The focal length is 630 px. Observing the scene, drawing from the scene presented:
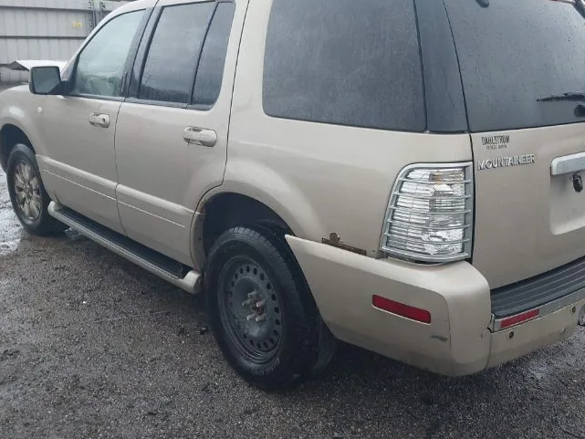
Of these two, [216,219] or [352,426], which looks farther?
[216,219]

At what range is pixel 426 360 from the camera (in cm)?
251

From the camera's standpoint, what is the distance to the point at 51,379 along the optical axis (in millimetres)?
3391

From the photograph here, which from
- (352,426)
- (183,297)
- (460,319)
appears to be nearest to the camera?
(460,319)

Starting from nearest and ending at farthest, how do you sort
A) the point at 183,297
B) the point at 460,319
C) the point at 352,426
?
the point at 460,319 < the point at 352,426 < the point at 183,297

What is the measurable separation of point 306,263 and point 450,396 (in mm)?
1118

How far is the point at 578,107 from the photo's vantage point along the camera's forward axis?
2782 millimetres

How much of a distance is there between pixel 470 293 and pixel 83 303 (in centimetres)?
290

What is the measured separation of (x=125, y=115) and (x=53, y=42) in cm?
1893

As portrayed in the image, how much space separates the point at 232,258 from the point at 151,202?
0.83 meters

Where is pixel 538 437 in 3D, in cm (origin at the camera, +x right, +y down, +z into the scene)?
(114, 101, 284)

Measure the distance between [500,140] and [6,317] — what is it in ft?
10.7

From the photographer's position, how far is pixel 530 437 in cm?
284

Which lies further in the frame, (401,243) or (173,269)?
(173,269)

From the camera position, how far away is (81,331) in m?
3.92

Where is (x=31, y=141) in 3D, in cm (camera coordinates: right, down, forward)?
(-211, -64, 520)

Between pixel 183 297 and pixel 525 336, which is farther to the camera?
pixel 183 297

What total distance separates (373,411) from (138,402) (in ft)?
3.84

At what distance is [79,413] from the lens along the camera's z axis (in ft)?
10.1

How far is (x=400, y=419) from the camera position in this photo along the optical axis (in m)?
3.01

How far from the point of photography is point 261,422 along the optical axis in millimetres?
2996

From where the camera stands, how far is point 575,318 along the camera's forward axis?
2.74 meters

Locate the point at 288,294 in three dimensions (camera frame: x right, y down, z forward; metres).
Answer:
(-0.02, 0.35, 2.90)
